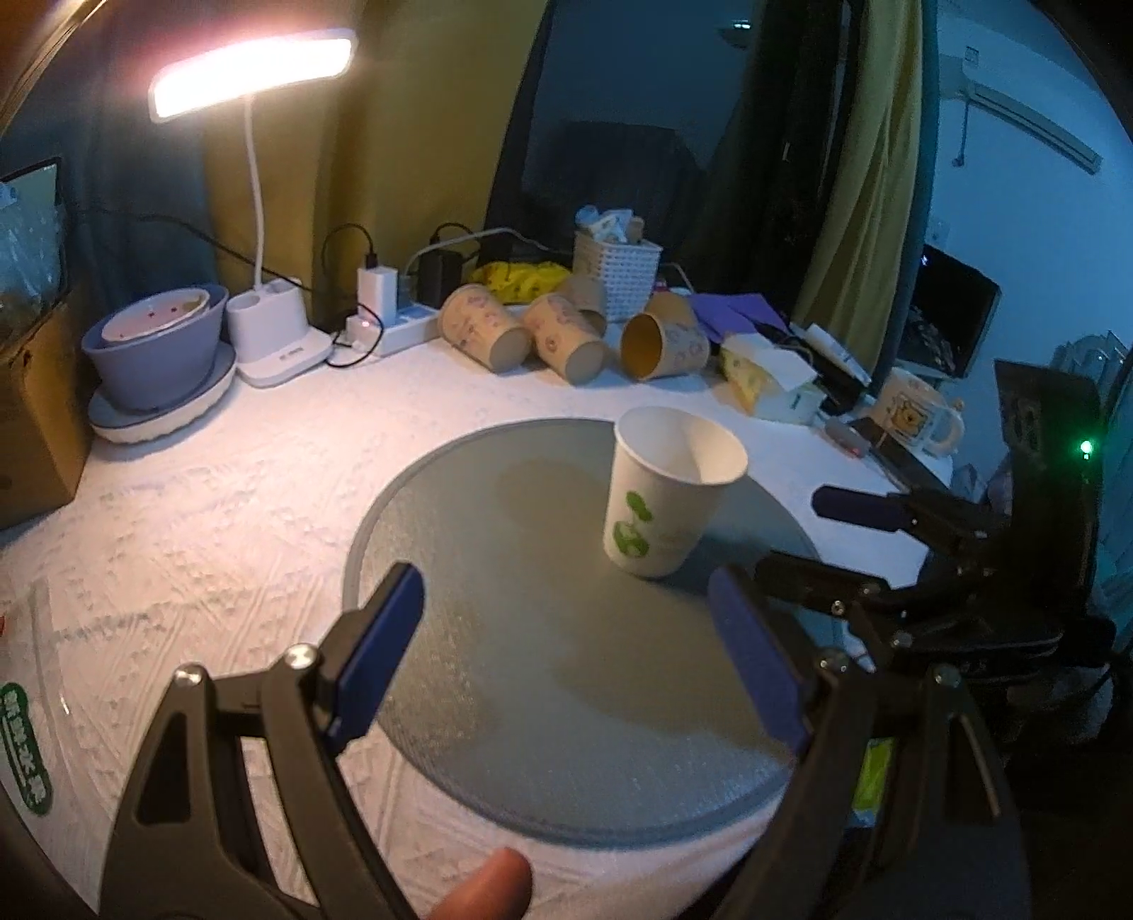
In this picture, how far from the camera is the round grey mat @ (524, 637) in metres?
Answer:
0.202m
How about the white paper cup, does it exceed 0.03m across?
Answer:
Yes
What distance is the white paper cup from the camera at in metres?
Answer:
0.196m
